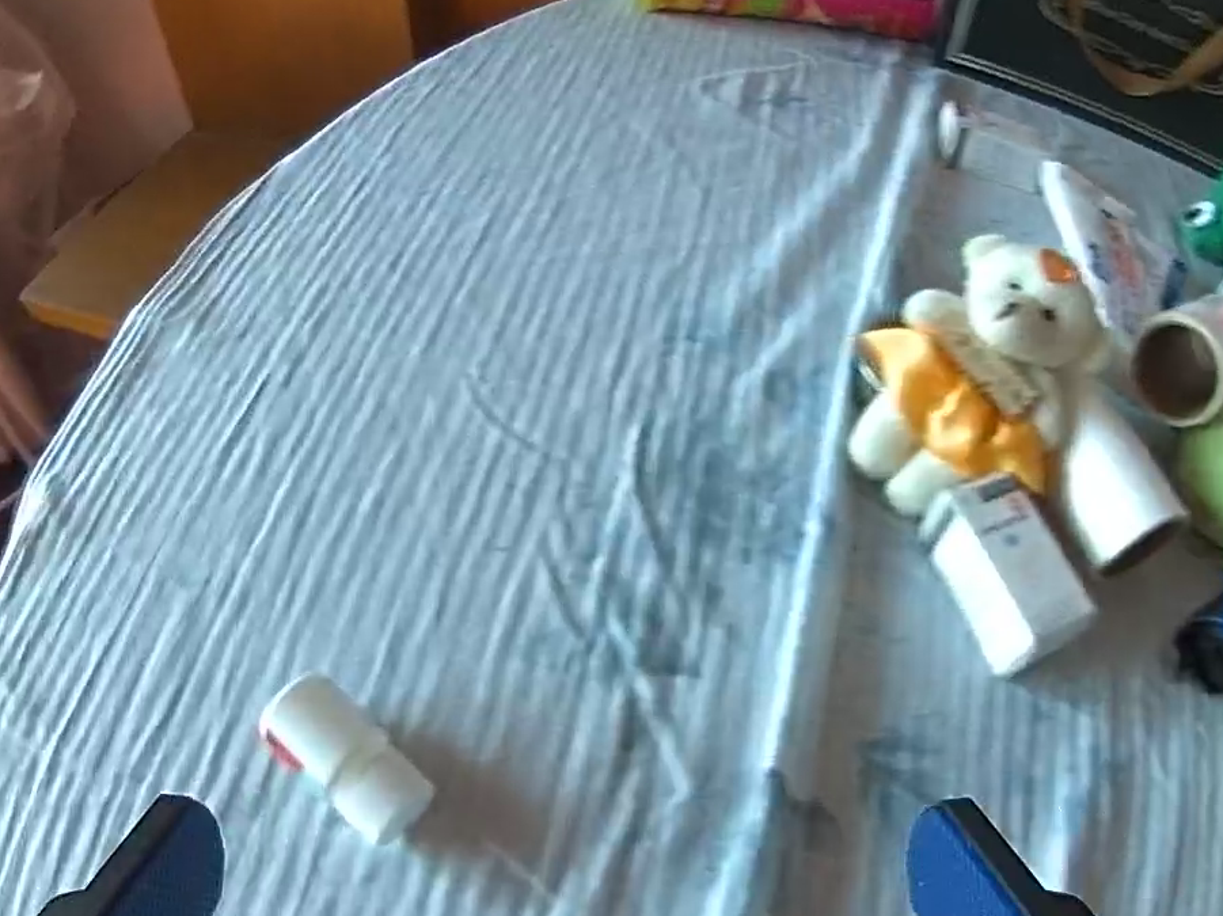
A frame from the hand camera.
**Would 'it's to the right of the cardboard tube' be a correct hint for locating the white bottle @ x=346, y=755 in this photo?**
no

**Poking the white bottle @ x=346, y=755 so it drifts toward the cardboard tube: left or right side, as the camera sees it?**
left

**If y grows downward from the top of the photo, does the cardboard tube have a bigger y than the white bottle @ x=346, y=755?**
no

